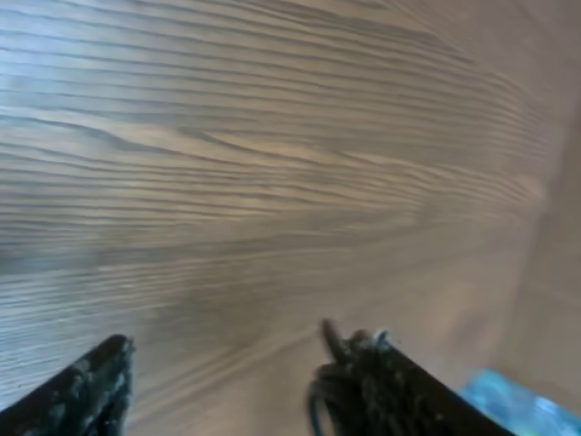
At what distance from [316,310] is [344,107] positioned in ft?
0.617

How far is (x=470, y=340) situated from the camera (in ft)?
2.503

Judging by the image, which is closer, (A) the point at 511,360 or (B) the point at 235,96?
(B) the point at 235,96

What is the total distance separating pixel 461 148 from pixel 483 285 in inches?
12.87

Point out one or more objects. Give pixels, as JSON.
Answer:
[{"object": "thin black cord", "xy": [332, 362]}]

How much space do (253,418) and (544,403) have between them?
0.803m

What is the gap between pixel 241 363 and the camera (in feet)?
1.066

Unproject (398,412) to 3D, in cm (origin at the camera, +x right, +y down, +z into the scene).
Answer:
(2.1, 3.9, 8.0)

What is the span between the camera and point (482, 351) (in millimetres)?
848

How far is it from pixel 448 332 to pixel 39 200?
64.7cm

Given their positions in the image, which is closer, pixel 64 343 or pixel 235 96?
pixel 64 343

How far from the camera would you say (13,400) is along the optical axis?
19.9cm

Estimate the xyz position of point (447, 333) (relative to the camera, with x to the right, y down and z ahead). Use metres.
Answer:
(0.254, 0.189, 0.665)

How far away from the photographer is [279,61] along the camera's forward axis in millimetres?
265

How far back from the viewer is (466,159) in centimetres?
52.3

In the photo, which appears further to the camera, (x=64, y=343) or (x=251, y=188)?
(x=251, y=188)

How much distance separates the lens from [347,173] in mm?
354

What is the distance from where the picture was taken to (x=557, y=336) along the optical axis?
0.861 m
